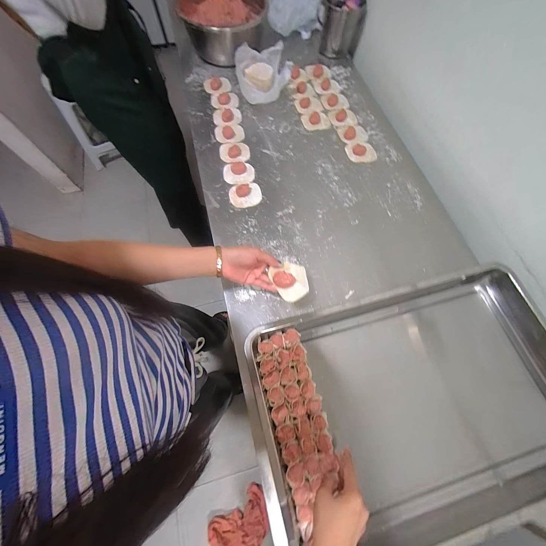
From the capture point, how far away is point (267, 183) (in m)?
0.64

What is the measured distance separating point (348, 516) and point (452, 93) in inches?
55.83

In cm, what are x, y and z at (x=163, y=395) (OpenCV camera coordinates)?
(-13.0, 14.5, 28.2)

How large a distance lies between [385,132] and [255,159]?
41.2 centimetres

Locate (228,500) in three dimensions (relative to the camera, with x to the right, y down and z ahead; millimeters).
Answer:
(-188, 970, 1015)

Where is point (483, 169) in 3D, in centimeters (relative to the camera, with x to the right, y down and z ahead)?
(103.2, -50.9, 116.8)

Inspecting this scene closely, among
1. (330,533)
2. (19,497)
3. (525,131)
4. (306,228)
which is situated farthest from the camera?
(525,131)

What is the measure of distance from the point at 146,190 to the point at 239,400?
1.57m

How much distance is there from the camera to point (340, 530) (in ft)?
0.99

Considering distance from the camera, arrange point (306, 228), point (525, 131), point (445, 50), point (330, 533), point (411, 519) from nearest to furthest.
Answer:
point (330, 533) < point (411, 519) < point (306, 228) < point (445, 50) < point (525, 131)

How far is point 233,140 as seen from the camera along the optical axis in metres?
0.70

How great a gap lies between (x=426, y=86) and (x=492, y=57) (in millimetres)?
207

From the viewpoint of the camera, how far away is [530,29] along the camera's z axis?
80.0cm

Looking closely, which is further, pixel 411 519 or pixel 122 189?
pixel 122 189

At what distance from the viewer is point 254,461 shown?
1054 millimetres

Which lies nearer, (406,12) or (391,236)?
(391,236)

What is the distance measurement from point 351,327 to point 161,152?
0.83 metres

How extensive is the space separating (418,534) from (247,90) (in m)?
1.06

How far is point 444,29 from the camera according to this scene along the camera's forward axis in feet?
2.68

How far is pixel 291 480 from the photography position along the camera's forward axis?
1.267 ft

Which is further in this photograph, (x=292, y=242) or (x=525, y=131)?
(x=525, y=131)

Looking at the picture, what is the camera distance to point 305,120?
718mm

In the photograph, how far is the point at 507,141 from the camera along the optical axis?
1.05 m
